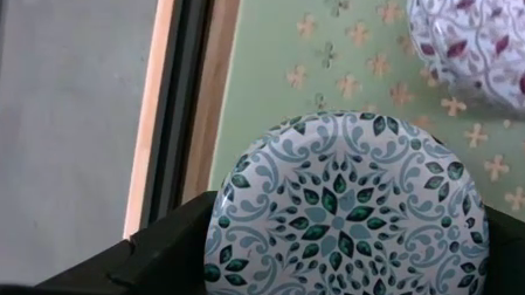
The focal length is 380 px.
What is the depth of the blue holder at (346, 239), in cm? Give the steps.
True size ≈ 6.1 cm
Edge pixels: (207, 231), (488, 231)
Size in the image = 488 - 207 = 281 px
Distance from the camera = focal length * true size / size in the image = 380 * 6.1 / 281 = 8.2 cm
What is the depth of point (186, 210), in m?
0.092
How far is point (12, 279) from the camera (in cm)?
128.1
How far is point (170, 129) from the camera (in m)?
0.260
